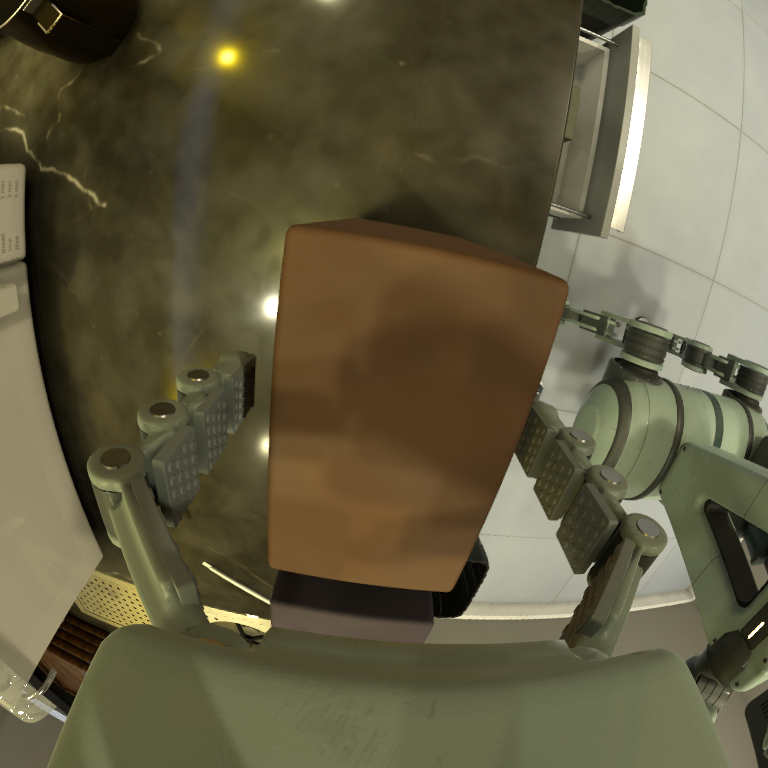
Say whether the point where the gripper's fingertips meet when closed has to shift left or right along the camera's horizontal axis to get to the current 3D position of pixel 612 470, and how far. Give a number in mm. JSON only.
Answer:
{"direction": "right", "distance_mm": 70}

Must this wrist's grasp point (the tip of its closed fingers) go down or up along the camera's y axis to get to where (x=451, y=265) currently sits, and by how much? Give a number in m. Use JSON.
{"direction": "up", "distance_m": 0.038}

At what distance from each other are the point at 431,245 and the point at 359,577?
119 millimetres

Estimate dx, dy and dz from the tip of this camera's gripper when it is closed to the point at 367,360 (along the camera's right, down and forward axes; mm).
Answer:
(-7, -15, -46)

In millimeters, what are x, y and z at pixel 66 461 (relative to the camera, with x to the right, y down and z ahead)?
(-356, 87, 339)

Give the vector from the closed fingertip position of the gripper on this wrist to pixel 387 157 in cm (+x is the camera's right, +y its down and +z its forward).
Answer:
(0.0, -15.5, 7.7)

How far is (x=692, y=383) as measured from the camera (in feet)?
3.970

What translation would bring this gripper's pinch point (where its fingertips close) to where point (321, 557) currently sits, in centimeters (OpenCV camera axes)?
(-2.5, 5.4, -1.4)

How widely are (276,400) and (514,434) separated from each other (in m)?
0.069

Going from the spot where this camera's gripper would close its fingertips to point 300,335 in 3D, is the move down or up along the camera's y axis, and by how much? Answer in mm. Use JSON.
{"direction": "up", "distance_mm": 22}

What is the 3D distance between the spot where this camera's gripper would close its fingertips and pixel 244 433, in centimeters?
20.5

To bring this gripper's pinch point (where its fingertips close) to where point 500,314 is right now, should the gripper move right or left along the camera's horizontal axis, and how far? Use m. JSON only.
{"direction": "right", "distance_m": 0.027}

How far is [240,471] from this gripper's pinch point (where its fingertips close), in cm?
23.3

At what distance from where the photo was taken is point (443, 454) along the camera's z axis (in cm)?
11.5

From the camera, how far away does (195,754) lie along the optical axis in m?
0.022

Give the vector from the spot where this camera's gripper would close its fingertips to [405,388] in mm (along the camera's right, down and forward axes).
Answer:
(3, -8, -43)

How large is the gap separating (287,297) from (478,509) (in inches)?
3.47

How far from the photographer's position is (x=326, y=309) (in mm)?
97

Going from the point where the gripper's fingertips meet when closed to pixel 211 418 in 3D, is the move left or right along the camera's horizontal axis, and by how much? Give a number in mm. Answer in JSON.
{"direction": "left", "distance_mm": 52}

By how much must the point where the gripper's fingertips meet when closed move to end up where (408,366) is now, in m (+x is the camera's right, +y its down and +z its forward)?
(0.004, -0.014, -0.046)
